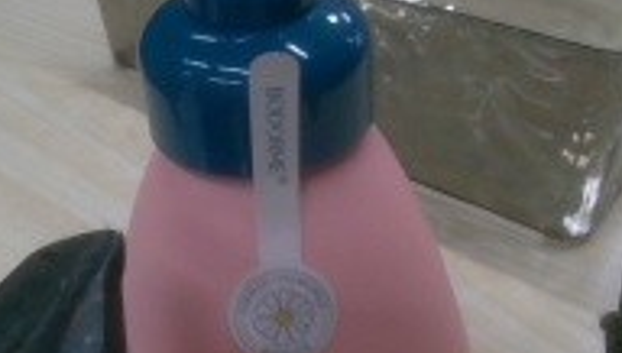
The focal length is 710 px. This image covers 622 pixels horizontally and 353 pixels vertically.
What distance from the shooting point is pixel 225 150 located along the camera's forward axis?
0.106 meters

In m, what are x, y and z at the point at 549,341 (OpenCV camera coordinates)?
(0.075, 0.052, 0.220)

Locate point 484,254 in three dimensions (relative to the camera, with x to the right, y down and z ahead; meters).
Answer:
(0.062, 0.028, 0.252)

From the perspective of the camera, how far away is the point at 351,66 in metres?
0.106

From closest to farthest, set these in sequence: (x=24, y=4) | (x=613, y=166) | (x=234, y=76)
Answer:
(x=234, y=76) < (x=613, y=166) < (x=24, y=4)

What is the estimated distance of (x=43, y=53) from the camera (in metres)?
0.391

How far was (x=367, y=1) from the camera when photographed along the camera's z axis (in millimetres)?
246

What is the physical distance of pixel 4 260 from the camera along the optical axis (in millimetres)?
261

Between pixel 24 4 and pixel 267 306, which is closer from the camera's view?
pixel 267 306

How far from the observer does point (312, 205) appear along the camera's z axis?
11.2 cm

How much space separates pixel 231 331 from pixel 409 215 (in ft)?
0.121

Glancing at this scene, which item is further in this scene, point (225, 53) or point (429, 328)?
point (429, 328)

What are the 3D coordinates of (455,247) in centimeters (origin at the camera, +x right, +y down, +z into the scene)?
(5.2, 2.6, 25.5)

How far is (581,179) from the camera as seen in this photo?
23.5 centimetres

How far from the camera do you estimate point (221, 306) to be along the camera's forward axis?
0.377ft

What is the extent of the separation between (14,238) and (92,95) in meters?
0.103

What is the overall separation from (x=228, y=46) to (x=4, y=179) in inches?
9.15

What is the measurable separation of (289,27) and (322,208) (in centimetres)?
2.9

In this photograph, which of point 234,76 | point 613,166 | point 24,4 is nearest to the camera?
point 234,76

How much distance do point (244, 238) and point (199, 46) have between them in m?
0.030

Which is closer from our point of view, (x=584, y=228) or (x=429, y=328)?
(x=429, y=328)

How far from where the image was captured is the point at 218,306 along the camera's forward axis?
11.5 cm

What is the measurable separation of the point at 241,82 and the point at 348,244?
0.106 feet
